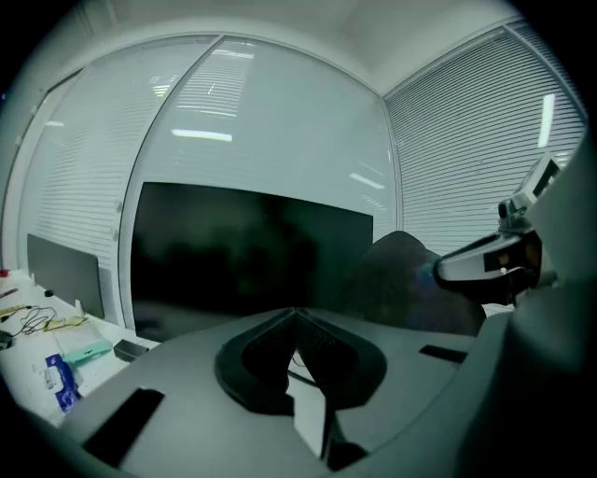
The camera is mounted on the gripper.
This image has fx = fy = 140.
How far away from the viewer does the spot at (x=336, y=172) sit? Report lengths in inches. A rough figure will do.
22 inches
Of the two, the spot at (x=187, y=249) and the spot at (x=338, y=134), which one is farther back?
the spot at (x=338, y=134)
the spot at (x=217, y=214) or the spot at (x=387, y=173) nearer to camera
the spot at (x=217, y=214)
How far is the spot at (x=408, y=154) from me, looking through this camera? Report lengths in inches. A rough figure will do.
26 inches
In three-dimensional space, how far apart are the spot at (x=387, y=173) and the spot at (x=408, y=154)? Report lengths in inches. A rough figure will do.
8 inches
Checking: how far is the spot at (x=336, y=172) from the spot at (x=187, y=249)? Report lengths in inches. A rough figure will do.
24 inches
